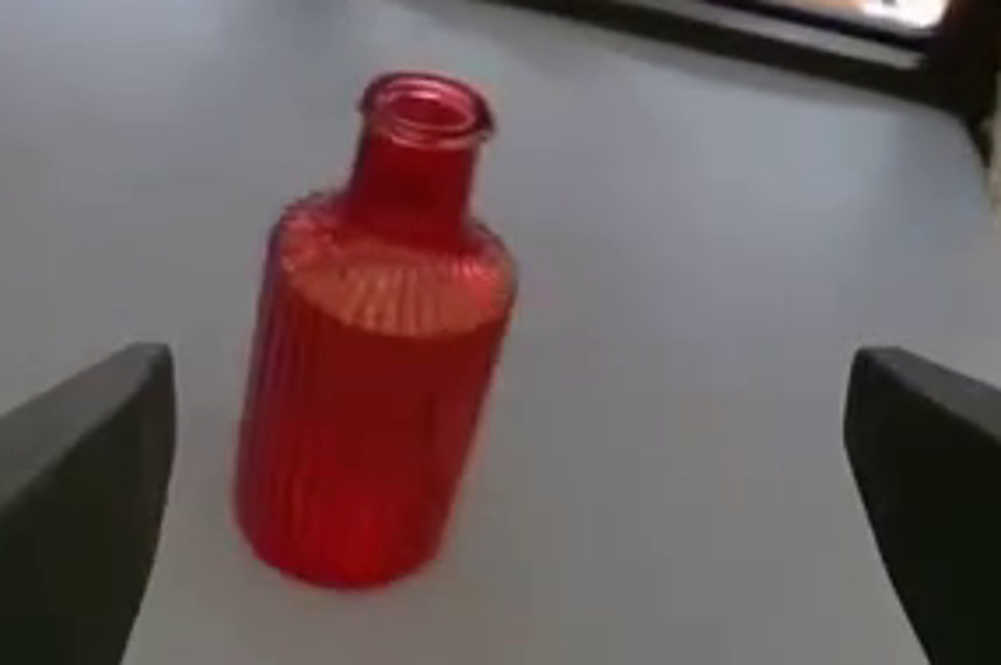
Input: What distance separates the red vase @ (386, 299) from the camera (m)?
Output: 0.247
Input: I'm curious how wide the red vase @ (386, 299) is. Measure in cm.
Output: 5.5
